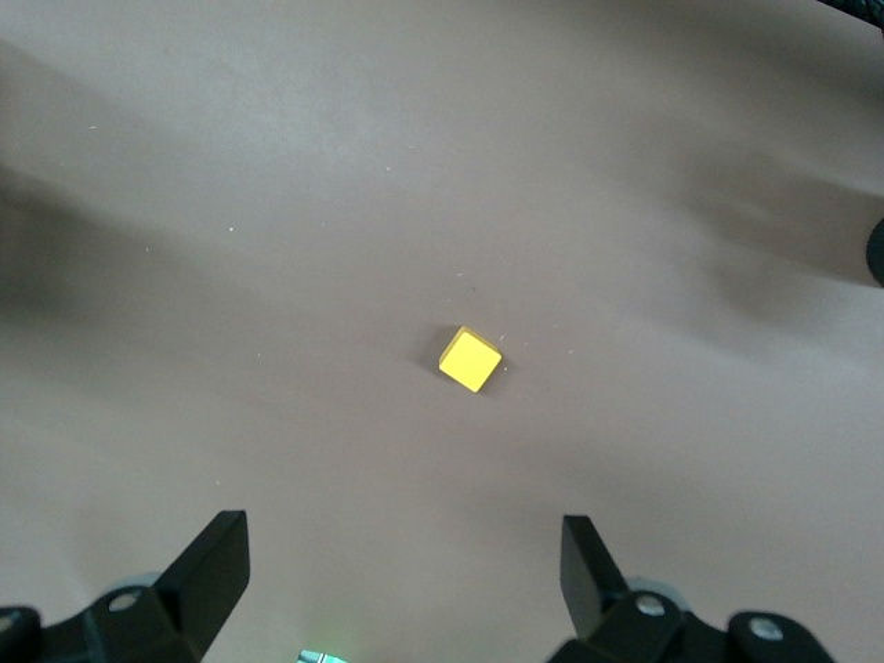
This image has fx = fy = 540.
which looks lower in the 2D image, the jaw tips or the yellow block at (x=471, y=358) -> the jaw tips
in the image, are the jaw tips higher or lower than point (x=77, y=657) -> higher
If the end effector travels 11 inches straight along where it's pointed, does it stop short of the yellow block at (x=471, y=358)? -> yes
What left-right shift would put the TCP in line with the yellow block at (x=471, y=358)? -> right 1.7 inches
